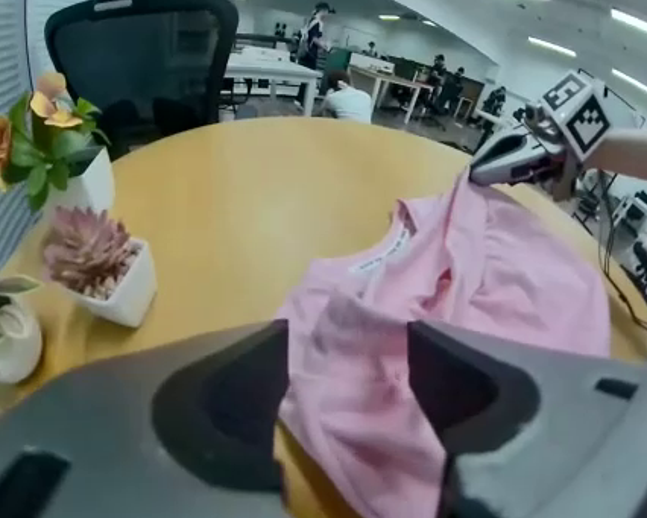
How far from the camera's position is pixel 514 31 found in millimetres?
2628

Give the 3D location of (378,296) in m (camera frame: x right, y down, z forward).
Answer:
(0.037, 0.027, 0.155)

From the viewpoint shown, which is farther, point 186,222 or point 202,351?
point 186,222

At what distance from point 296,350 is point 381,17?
5.989m

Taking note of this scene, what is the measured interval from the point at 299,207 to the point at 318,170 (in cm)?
9.8

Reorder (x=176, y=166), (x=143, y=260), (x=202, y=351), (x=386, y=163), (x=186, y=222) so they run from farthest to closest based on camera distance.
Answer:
1. (x=386, y=163)
2. (x=176, y=166)
3. (x=186, y=222)
4. (x=143, y=260)
5. (x=202, y=351)

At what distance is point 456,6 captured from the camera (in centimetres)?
232.6

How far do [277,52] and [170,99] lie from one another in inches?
65.10

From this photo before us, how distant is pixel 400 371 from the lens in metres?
0.151

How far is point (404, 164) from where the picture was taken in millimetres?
387

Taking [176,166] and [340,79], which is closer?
[176,166]

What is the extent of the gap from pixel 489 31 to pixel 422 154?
655.4 centimetres

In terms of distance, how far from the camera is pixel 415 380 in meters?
0.090

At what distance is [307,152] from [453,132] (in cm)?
464.7

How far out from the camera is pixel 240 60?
3.693 feet

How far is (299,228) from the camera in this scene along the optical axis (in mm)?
237

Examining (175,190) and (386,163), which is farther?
(386,163)

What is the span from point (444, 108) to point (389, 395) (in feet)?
16.391

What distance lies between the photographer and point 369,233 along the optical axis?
9.72 inches

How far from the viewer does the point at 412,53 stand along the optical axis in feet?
12.124

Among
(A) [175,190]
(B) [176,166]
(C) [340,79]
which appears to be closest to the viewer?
(A) [175,190]

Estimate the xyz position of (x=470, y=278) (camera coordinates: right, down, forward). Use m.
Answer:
(0.115, 0.020, 0.162)

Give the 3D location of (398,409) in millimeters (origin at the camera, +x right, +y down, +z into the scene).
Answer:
(44, 97, 133)
